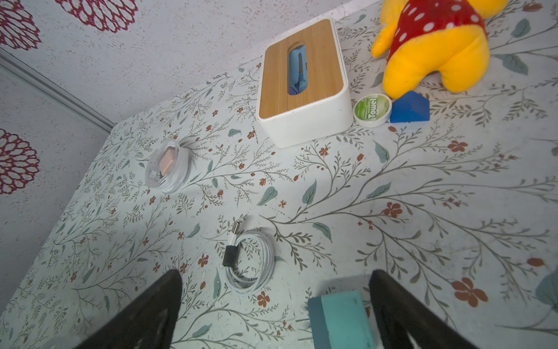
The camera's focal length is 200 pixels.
### If the picture were mirrored top-to-bottom, would the blue block at <409, 107> then sit nearer the bottom edge than the teal charger at <341, 320>?
[A] yes [B] no
[A]

### If only the right half of the picture were blacked out, would the green towel disc at <373, 108> be mostly blacked out too?
[A] yes [B] no
[A]

### If the camera may only move in a straight line, which of the teal charger at <341, 320> or the blue block at <409, 107> is the longer trip to bump?
[A] the teal charger [B] the blue block
[B]

### Which would a lidar pulse from the camera bounce back from later: the teal charger at <341, 320> or the green towel disc at <373, 108>?
[A] the teal charger [B] the green towel disc
[B]

